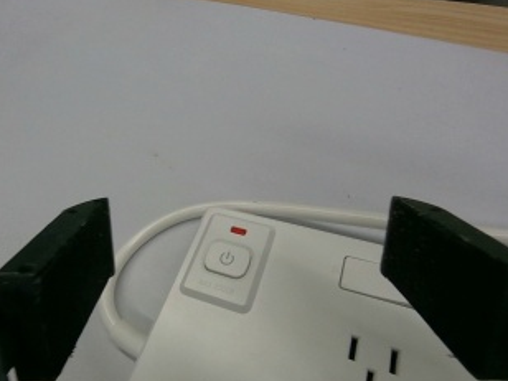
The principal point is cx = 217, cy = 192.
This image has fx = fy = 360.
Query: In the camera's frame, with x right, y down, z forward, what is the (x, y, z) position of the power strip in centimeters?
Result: [2.5, 4.5, 13.0]
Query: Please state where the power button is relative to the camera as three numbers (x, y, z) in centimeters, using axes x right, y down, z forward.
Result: [0.5, 2.6, 14.6]
